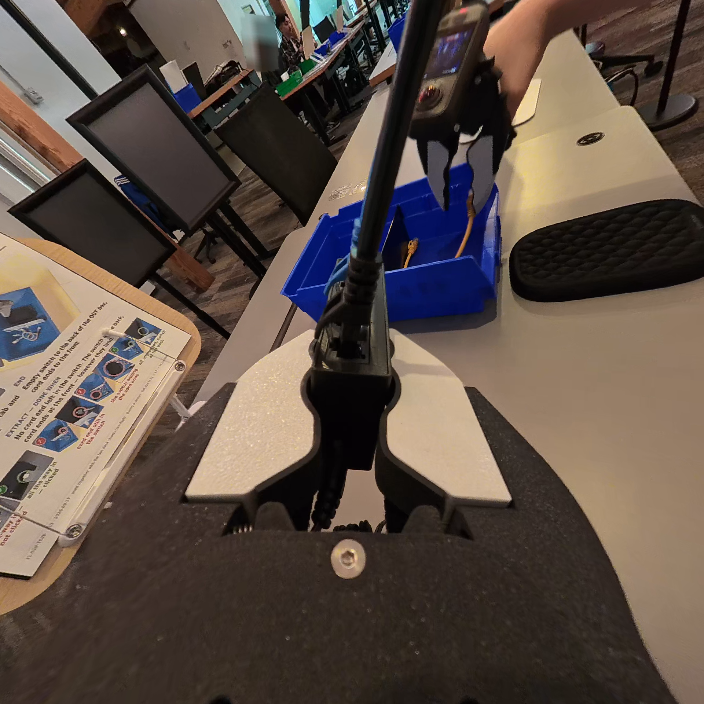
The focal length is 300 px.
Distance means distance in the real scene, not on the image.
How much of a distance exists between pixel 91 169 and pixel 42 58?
5.095 m

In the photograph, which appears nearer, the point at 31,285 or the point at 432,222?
the point at 31,285

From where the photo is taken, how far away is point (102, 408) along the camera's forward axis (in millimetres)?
335

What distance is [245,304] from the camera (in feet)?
7.828

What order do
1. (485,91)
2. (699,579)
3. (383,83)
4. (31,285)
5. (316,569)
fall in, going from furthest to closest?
1. (383,83)
2. (31,285)
3. (485,91)
4. (699,579)
5. (316,569)

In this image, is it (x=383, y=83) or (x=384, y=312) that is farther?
(x=383, y=83)

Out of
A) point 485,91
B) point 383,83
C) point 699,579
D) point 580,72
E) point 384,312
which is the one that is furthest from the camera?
point 383,83

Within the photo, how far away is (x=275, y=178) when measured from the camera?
112.5 centimetres

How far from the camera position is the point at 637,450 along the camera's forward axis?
0.236 m

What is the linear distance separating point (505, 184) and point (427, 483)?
60.9 centimetres

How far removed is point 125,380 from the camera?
35.6cm

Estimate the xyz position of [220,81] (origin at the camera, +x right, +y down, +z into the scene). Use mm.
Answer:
(-1062, -2178, 2379)

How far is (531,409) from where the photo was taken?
29.0 cm

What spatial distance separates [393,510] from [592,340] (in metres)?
0.262

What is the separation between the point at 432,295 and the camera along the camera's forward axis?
0.375 metres

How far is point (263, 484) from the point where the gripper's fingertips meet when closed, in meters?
0.090

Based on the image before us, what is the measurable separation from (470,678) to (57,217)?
45.95 inches

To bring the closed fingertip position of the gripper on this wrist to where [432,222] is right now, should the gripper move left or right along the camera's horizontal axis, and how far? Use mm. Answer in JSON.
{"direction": "right", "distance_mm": 137}

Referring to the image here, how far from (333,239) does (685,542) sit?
0.567 meters

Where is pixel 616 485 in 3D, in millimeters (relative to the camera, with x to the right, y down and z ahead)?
(206, 104, 230)

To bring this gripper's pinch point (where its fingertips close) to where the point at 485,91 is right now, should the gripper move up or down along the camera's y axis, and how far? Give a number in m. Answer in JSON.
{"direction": "up", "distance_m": 0.240}

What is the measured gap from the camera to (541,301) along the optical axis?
0.352 m

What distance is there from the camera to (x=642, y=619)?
0.616ft

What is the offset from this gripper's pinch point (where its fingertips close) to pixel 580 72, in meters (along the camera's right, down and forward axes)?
(0.528, -0.638, 0.538)

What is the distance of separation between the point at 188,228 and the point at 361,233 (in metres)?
0.938

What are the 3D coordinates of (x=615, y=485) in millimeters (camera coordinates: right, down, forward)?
(205, 104, 230)

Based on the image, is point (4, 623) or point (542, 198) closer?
point (542, 198)
